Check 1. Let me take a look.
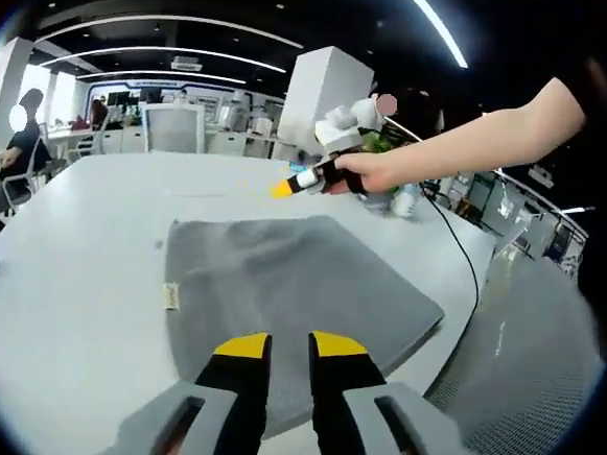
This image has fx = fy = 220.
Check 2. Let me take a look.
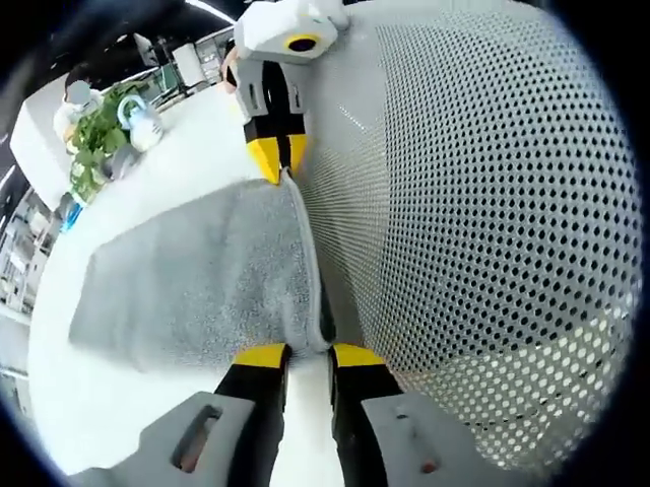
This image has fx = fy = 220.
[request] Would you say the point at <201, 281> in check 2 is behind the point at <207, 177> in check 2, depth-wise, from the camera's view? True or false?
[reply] false
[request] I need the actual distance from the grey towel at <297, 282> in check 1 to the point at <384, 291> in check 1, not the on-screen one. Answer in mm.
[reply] Close to 143 mm.
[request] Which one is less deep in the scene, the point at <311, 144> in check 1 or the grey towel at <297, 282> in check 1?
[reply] I'd say the grey towel at <297, 282> in check 1.
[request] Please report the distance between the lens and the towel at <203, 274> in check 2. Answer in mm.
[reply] That's 151 mm.
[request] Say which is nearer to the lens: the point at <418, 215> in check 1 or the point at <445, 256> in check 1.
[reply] The point at <445, 256> in check 1 is nearer.
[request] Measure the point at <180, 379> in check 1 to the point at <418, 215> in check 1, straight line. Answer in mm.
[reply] approx 1043 mm
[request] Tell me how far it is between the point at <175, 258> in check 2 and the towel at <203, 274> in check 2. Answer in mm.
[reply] ~45 mm
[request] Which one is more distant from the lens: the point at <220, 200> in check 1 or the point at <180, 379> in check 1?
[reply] I think the point at <220, 200> in check 1.
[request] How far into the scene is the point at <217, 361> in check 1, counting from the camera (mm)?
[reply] About 71 mm.
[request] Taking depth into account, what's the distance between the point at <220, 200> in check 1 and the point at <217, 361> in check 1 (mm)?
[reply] 466 mm or so.
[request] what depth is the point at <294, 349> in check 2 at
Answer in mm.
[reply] It's roughly 113 mm from the lens.
